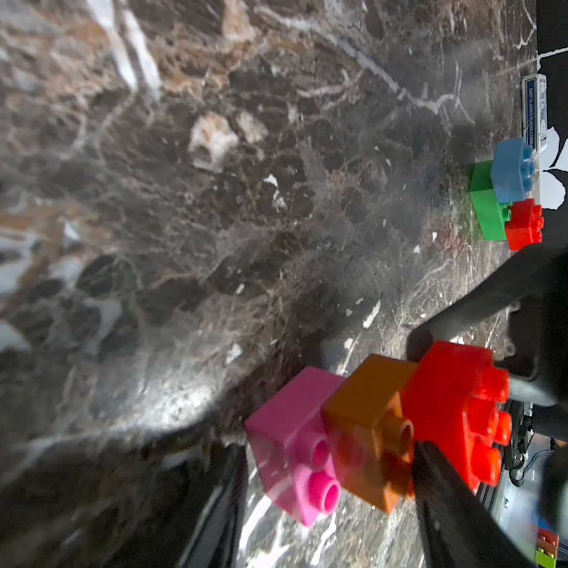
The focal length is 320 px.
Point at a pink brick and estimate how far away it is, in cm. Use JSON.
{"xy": [285, 429], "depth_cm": 9.4}
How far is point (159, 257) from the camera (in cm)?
8.1
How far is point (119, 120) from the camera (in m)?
0.074
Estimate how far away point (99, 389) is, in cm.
7.2
